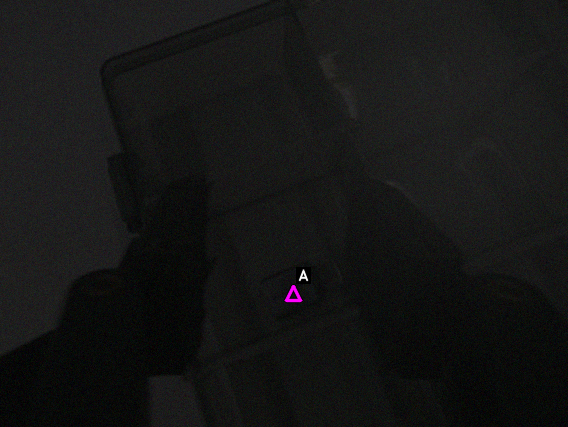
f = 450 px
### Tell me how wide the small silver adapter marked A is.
About 1.9 centimeters across.

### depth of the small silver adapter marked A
Around 15.2 centimeters.

